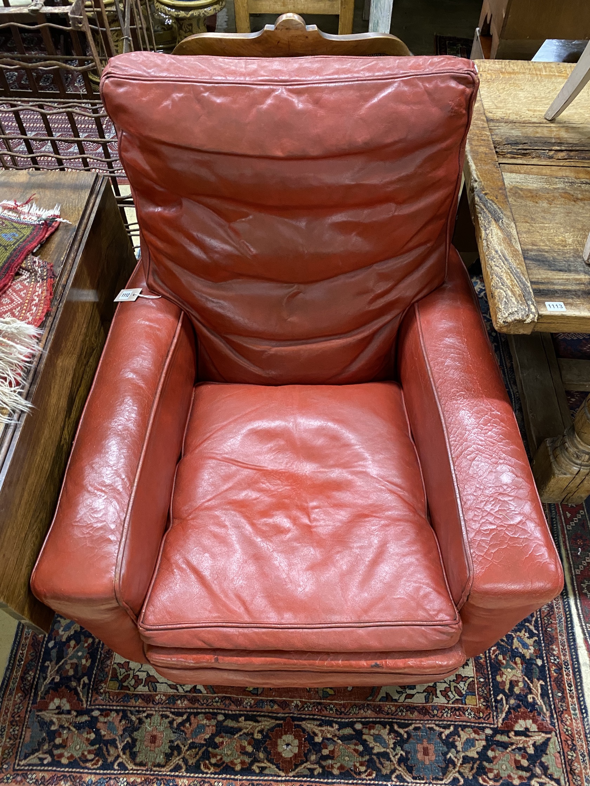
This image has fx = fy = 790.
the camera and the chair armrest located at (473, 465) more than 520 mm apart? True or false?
true
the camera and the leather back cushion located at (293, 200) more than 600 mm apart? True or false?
true
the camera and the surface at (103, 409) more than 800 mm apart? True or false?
true
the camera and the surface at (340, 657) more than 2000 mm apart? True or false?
false
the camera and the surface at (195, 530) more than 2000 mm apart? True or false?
false
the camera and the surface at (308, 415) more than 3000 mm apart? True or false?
false
